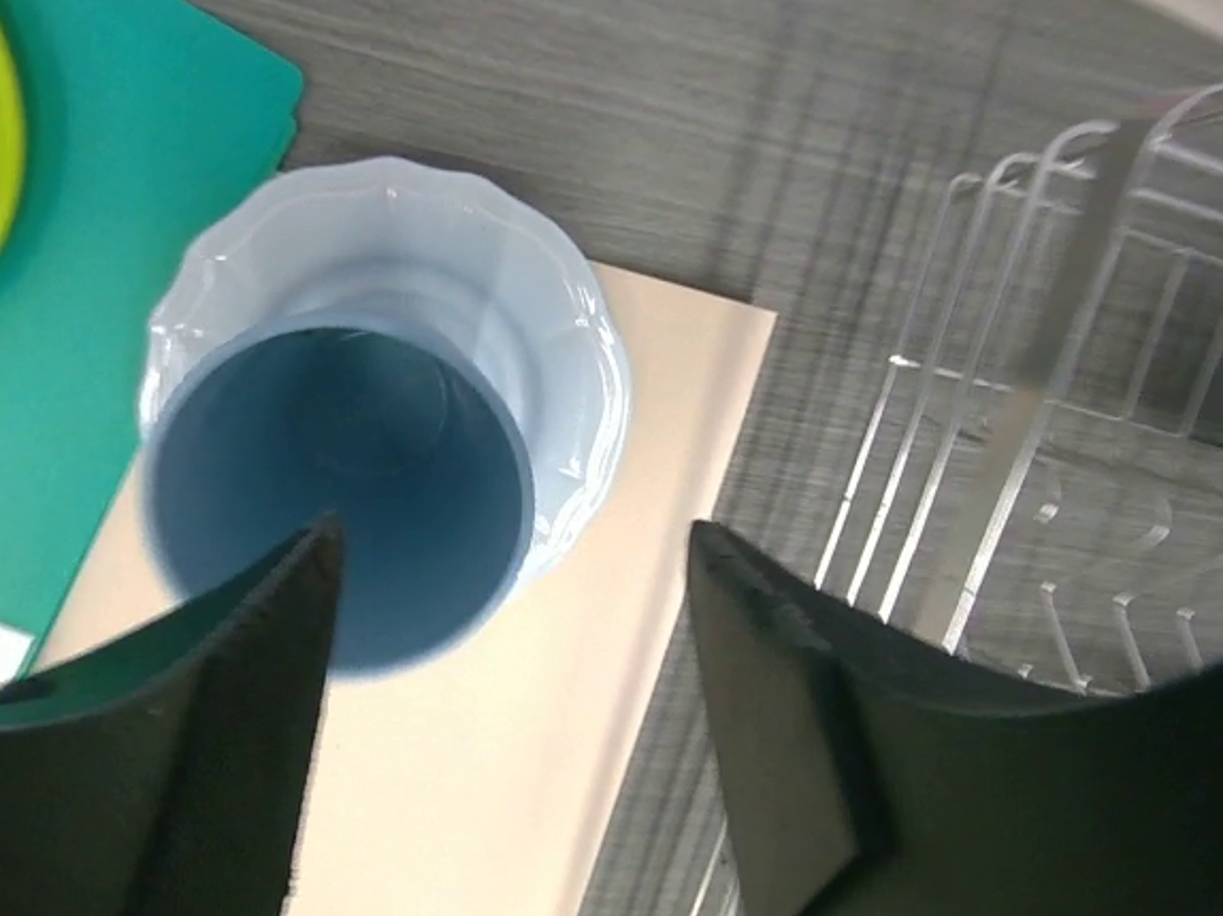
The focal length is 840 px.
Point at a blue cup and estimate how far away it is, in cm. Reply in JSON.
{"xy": [350, 416], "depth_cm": 27.1}
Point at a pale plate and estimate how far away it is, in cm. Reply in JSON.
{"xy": [386, 235], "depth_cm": 24.7}
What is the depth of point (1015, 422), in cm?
20.3
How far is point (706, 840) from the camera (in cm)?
35.2
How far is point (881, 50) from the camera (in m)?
0.278
